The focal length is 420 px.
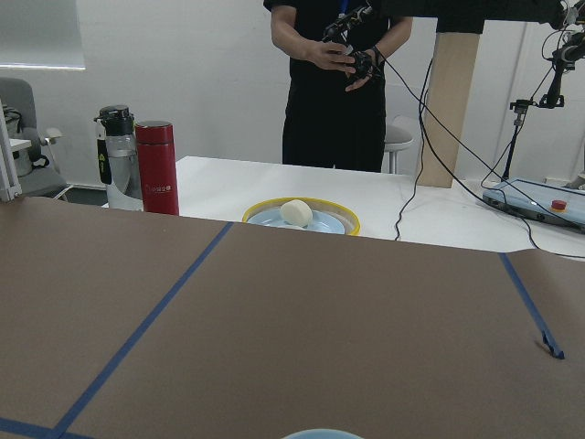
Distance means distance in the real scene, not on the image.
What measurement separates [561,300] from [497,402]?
211 millimetres

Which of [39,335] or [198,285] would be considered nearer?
[39,335]

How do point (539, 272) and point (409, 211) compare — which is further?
point (409, 211)

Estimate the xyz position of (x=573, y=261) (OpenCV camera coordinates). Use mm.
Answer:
(386, 55, 580)

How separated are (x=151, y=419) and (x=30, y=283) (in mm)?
270

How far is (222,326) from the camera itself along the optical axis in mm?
433

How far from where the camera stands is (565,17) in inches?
39.43

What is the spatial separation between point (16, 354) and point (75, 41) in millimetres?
2646

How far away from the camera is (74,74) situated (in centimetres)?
259.1

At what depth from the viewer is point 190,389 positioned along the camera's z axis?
1.168ft

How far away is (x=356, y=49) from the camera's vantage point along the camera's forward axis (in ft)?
4.54

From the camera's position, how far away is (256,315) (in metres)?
0.45

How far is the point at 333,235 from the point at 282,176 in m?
0.62

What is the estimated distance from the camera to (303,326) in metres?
0.44

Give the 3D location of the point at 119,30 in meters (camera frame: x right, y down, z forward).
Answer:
(-0.996, -1.096, 2.436)

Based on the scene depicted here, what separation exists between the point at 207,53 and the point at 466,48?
1739 millimetres

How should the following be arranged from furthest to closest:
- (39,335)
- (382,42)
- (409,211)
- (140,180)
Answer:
(382,42)
(409,211)
(140,180)
(39,335)

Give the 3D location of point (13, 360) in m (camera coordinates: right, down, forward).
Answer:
(-0.250, 0.125, 0.378)

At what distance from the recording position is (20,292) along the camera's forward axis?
476mm

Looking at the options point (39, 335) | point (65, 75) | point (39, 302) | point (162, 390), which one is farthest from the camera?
point (65, 75)

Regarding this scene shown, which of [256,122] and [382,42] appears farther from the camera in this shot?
[256,122]

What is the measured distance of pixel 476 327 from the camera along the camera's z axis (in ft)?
1.45

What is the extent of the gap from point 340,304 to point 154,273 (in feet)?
0.76
